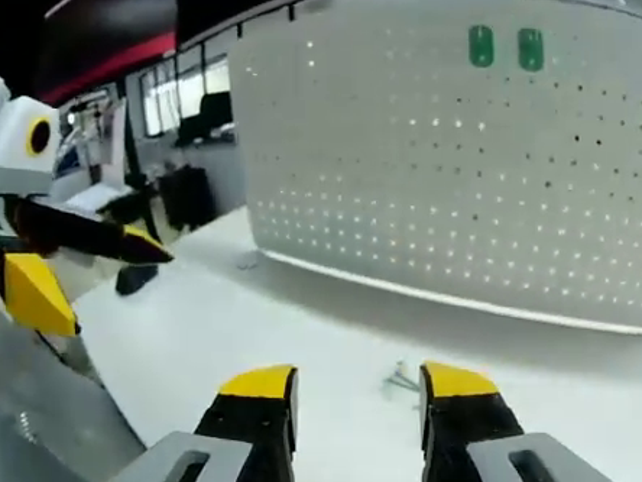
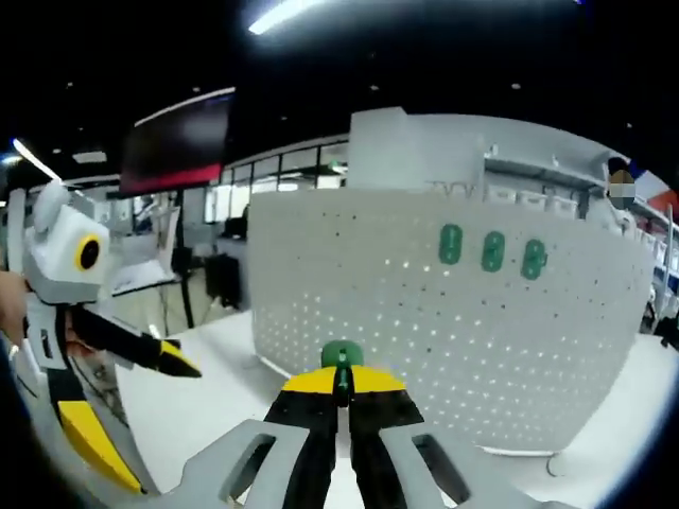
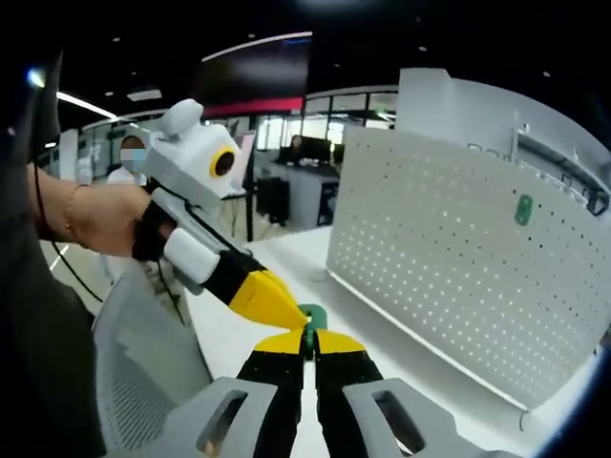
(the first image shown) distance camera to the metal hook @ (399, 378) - 287 mm
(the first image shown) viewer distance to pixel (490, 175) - 280 mm
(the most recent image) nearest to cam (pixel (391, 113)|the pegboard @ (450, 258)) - the pegboard @ (450, 258)
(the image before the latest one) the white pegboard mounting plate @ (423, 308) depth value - 262 mm
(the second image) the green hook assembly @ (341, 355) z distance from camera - 121 mm
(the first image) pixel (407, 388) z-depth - 274 mm
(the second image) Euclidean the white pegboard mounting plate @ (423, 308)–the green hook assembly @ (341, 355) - 172 mm
